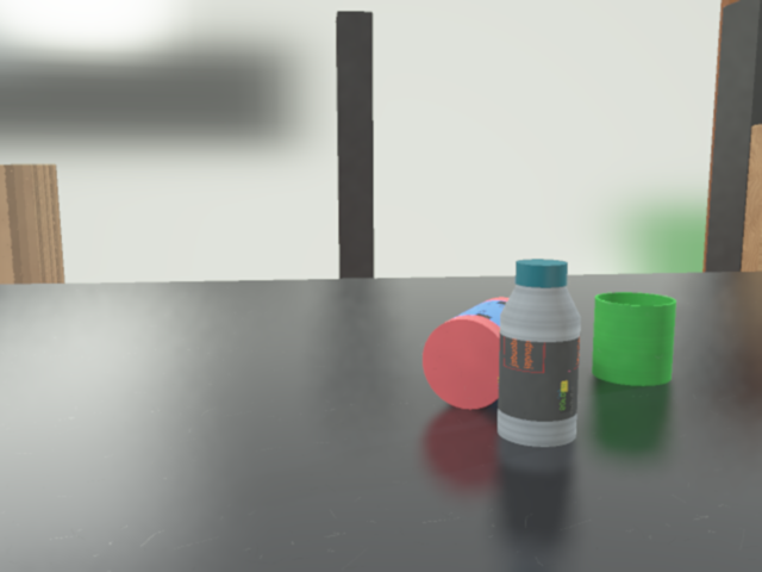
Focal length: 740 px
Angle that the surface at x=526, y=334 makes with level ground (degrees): 90 deg
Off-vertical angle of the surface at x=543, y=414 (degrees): 0 deg
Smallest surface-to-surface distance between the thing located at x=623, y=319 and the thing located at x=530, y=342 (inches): 4.1 inches
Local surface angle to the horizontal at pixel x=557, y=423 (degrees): 89 deg
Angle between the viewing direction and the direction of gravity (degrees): 81 deg
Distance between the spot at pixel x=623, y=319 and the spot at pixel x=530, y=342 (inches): 6.0 inches
